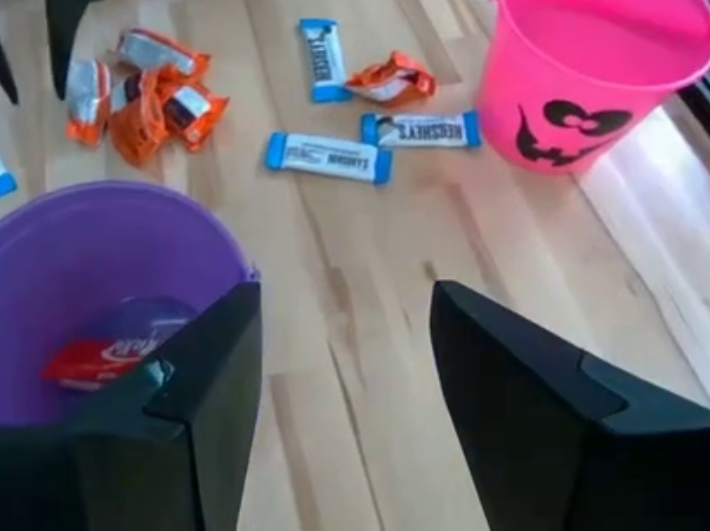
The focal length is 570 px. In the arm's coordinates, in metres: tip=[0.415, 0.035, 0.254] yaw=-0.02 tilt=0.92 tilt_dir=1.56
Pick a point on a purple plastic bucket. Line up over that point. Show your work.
Purple plastic bucket: at (105, 243)
Spot straight below the gripper: (332, 485)
Gap right in the image ≈ -0.127 m
Gap up in the image ≈ 0.114 m
Image right, in the arm's axes = (cos(yaw), sin(yaw)) = (cos(-0.02), sin(-0.02)) = (1.000, -0.020)
Image up, in the arm's axes = (-sin(yaw), cos(yaw)) = (0.020, 1.000)
Move = gap right · image right + gap up · image up = -0.127 · (1.000, -0.020) + 0.114 · (0.020, 1.000) = (-0.125, 0.117) m
Target = tip + move = (0.415, 0.035) + (-0.125, 0.117) = (0.290, 0.152) m
Distance to move = √((-0.125)² + 0.117²) = 0.171 m
Lined up before moving (within 0.02 m)? 0.171 ≥ 0.02, so no
